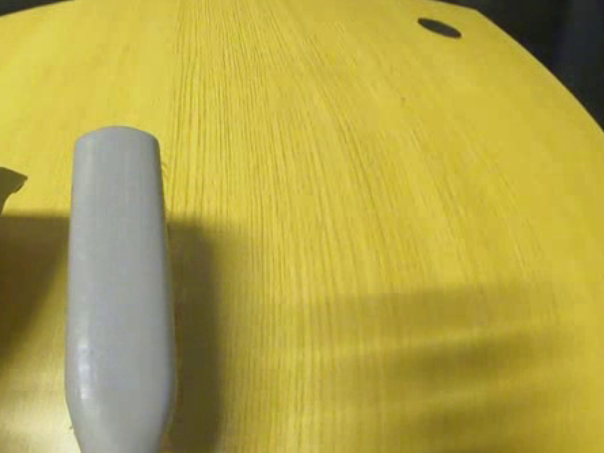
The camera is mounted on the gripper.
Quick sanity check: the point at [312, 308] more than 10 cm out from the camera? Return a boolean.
true
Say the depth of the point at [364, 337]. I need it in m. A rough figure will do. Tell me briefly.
The point at [364, 337] appears at a camera distance of 0.20 m.
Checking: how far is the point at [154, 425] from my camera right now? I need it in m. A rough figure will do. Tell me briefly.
The depth of the point at [154, 425] is 0.10 m.
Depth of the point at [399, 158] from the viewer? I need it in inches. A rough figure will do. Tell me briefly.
The distance between the lens and the point at [399, 158] is 11 in.
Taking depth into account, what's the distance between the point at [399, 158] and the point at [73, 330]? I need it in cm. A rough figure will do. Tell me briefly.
The distance from the point at [399, 158] to the point at [73, 330] is 24 cm.
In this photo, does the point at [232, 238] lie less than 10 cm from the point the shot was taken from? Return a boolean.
false
